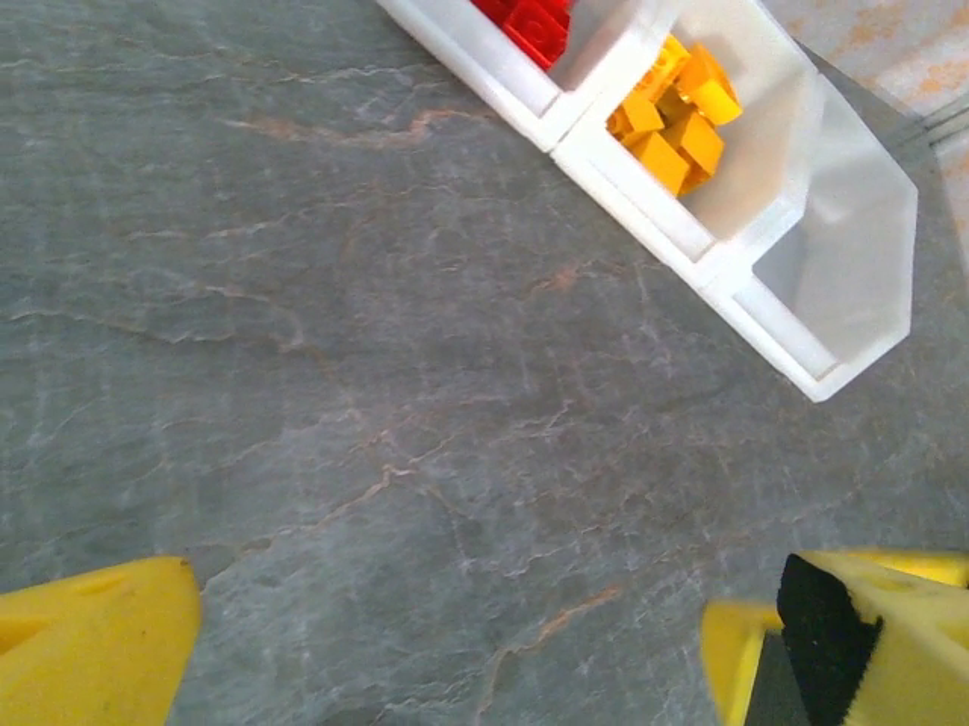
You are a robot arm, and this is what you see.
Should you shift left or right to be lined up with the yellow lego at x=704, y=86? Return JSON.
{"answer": "right"}

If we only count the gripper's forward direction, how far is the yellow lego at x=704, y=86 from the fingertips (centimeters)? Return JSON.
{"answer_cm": 34.3}

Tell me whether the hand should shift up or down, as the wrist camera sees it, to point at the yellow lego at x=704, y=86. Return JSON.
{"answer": "up"}

